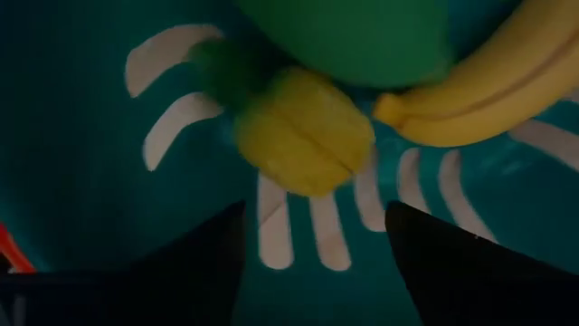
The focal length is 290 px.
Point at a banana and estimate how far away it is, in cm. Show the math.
Position in the image: (517, 75)
Edge pixels: (473, 53), (519, 122)
Size in the image = √((519 - 473)² + (122 - 53)²) = 83 px
Real size ≈ 3.3 cm
Distance from the camera = focal length · real size / size in the image = 290 · 3.3 / 83 = 11.5 cm
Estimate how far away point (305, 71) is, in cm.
10.6
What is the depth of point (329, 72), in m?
0.110
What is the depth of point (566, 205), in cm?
13.4
